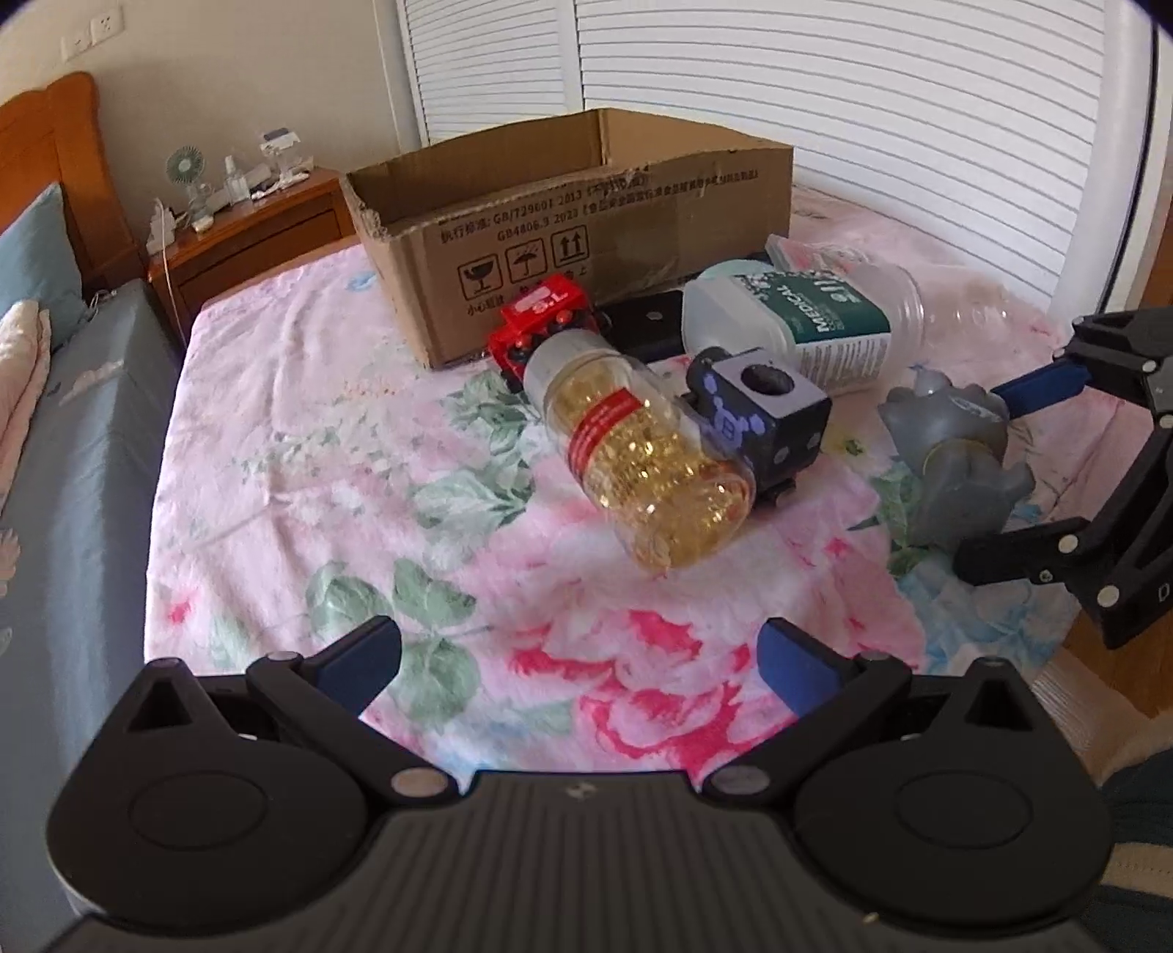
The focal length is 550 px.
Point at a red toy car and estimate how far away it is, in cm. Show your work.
Pixel: (556, 306)
Edge pixels: (495, 360), (585, 293)
Apparent size = √((585 − 495)² + (360 − 293)²) = 112 px
Physical size ≈ 5.0 cm
Distance = focal length × physical size ÷ apparent size = 550 × 5.0 ÷ 112 = 24.6 cm
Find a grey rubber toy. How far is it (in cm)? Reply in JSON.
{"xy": [946, 432], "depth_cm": 15.7}
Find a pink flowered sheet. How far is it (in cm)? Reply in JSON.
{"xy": [336, 481], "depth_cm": 21.9}
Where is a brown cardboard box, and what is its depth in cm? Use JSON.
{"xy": [621, 200], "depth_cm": 24.6}
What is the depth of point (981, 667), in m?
0.079
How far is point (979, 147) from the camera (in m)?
0.348
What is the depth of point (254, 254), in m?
0.899
